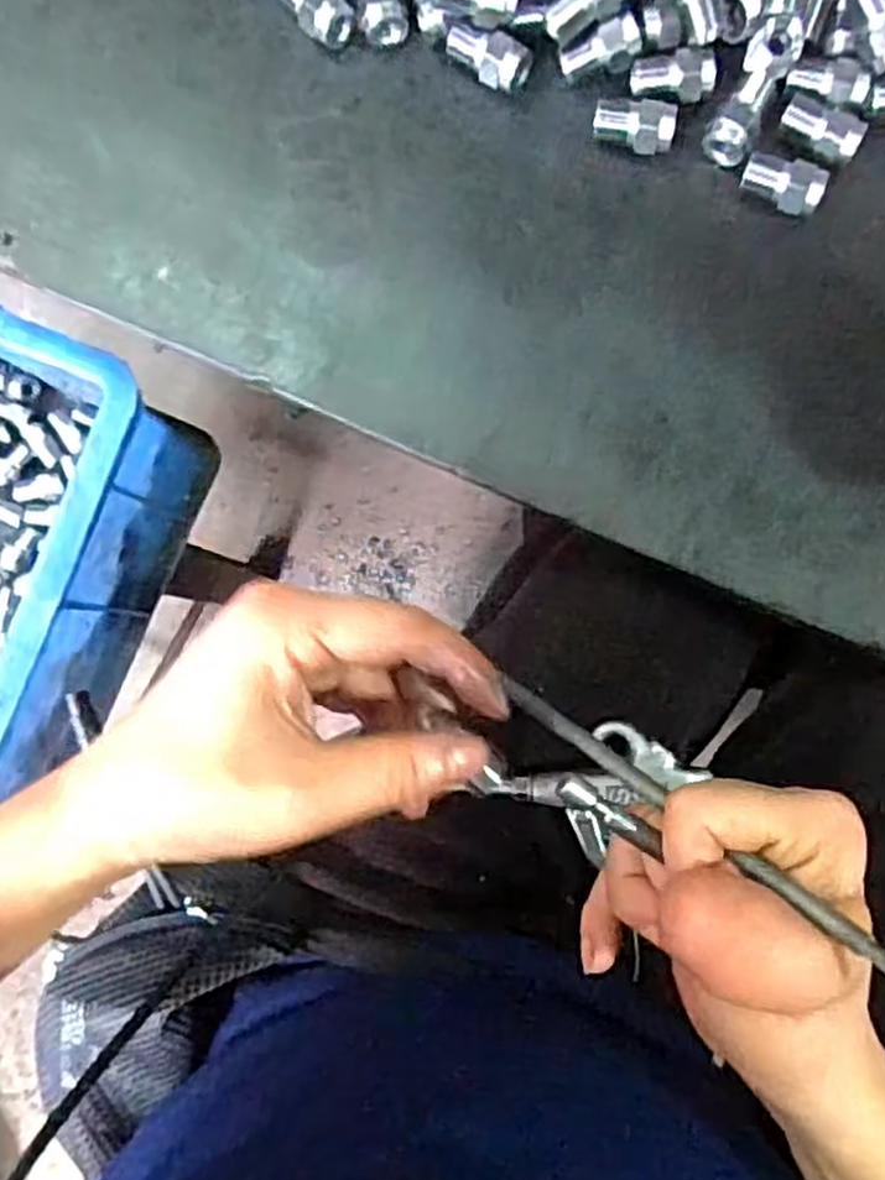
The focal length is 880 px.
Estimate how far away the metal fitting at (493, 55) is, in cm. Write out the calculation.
Edges: (450, 28), (526, 80)
Real span ≈ 3.4 cm
Apparent span = √((526 − 450)² + (80 − 28)²) = 92 px
Depth = focal length × real span / apparent span = 880 × 3.4 / 92 = 32.5 cm
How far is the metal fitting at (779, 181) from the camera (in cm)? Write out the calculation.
Edges: (744, 169), (823, 197)
Real span ≈ 3.0 cm
Apparent span = √((823 − 744)² + (197 − 169)²) = 84 px
Depth = focal length × real span / apparent span = 880 × 3.0 / 84 = 31.4 cm
